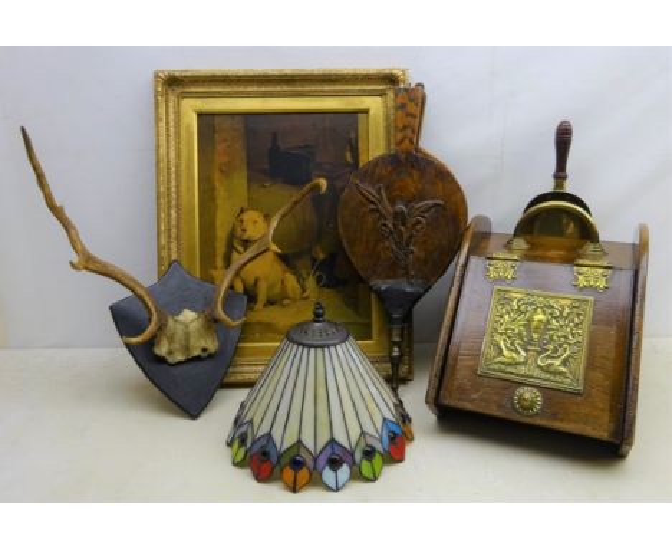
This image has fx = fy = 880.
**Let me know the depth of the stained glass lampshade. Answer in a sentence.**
The estimated depth of the stained glass lampshade from the camera is 4.4 feet.

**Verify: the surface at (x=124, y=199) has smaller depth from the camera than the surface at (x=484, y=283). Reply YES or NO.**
NO.

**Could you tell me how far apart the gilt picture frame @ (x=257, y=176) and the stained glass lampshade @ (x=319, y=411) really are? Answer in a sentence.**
The actual distance between the gilt picture frame @ (x=257, y=176) and the stained glass lampshade @ (x=319, y=411) is close to 1.7 feet.

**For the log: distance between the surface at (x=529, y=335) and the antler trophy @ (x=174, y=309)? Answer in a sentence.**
Measured in 3D, the distance from the surface at (x=529, y=335) to the antler trophy @ (x=174, y=309) is 2.0 feet.

